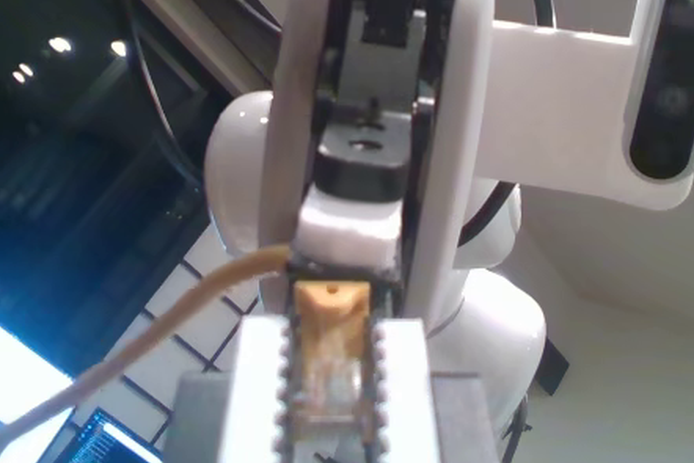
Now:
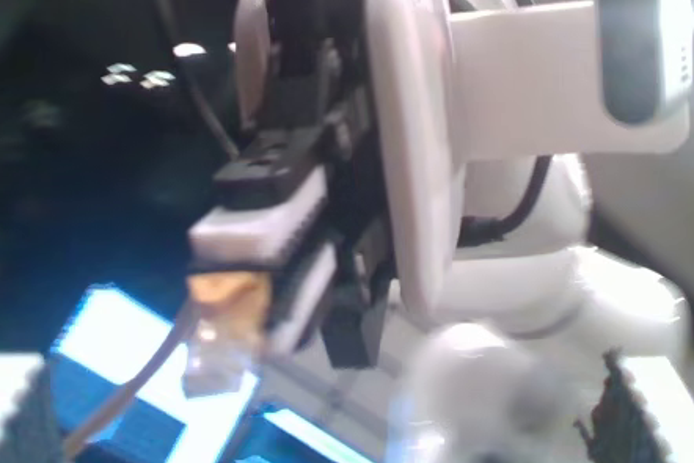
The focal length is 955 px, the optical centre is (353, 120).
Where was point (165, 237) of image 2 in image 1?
[16, 241]
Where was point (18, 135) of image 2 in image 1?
out of view
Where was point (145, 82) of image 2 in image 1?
[12, 75]
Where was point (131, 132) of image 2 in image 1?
out of view
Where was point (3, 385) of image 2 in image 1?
on the gripper
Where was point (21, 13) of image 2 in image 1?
out of view
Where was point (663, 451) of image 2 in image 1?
on the gripper
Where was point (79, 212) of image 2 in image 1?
out of view
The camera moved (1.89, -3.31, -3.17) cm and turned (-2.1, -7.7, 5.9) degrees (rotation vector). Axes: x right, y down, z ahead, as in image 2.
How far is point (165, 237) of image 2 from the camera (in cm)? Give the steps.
Same point in image 1: (16, 241)
Lens distortion: small
With the camera's turn undone = (16, 241) rotated by (2.1, 7.7, -5.9) degrees = (167, 228)
Parallax in y = 228 - 237 = -9 px, too small to triangulate
Depth by eye ~ 289.0 cm
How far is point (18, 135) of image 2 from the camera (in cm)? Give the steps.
Same point in image 1: out of view, so can't triangulate
Depth by eye ~ 270.7 cm
